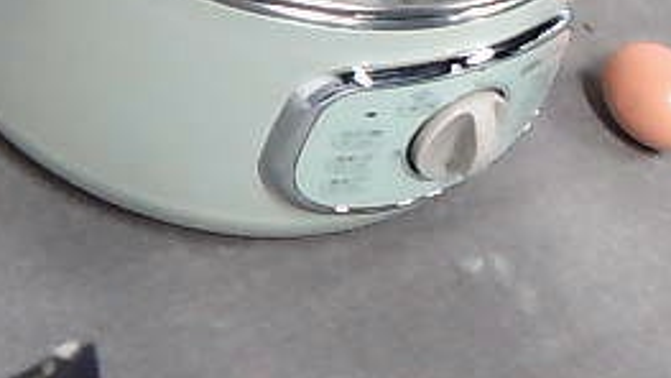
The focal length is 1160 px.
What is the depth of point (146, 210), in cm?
40.6
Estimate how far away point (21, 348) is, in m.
0.390
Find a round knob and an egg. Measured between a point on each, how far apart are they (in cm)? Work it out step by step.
Round knob: pixel (460, 141), depth ~ 39.2 cm
Egg: pixel (659, 103), depth ~ 53.2 cm
Offset in the image plane ~ 8.9 cm
Depth offset = 53.2 - 39.2 = 14.0 cm
Straight-line distance = sqrt(offset in the image plane**2 + depth offset**2) = sqrt(8.9**2 + 14.0**2) = 16.6 cm
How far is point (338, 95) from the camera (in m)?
0.358
